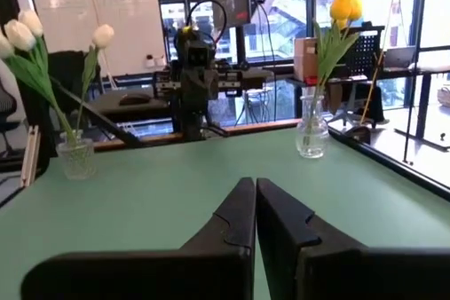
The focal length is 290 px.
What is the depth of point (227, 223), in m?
0.07
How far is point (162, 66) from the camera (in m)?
3.13
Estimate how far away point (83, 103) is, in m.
0.69
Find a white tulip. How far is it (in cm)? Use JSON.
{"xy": [19, 34], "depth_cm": 44.2}
